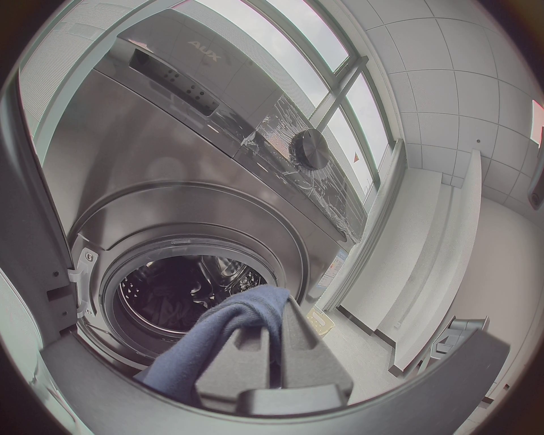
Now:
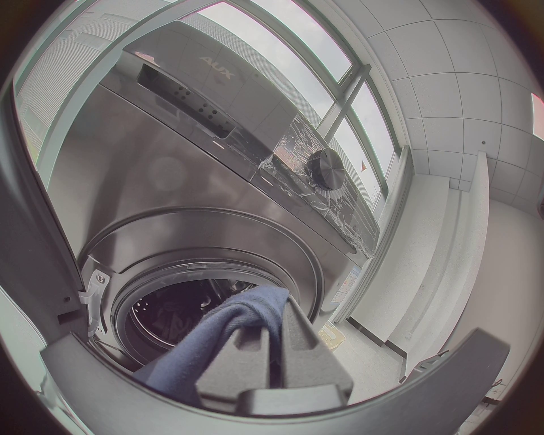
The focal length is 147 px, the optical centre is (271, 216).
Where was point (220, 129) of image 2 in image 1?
[206, 109]
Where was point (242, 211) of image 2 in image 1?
[225, 186]
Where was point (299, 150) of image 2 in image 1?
[283, 130]
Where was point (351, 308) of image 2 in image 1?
[341, 296]
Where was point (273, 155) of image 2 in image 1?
[256, 133]
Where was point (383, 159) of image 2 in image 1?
[376, 151]
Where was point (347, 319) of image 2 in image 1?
[337, 308]
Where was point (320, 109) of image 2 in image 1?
[314, 99]
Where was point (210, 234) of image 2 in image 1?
[194, 209]
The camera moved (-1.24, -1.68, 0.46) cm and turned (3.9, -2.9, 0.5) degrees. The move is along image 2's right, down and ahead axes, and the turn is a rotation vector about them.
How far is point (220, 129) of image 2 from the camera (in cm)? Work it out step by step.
Match in image 1: (206, 109)
Lens distortion: too large to triangulate
Depth by eye: about 12.7 cm
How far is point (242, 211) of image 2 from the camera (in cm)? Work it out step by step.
Match in image 1: (225, 186)
Lens distortion: small
Without the rotation = (225, 186) rotated by (-3.9, 2.9, -0.5) degrees = (233, 197)
Shift in y = 197 - 211 = -14 px
Pixels from centre = 197 - 216 = -19 px
Depth = (focal length * move down - pixels from centre * move ahead) / shift = (147 * (-1.68) - (-19) * 0.46) / (-14) = (-246.96 - (-8.74)) / (-14) = -238.22 / (-14) = 17.0 cm
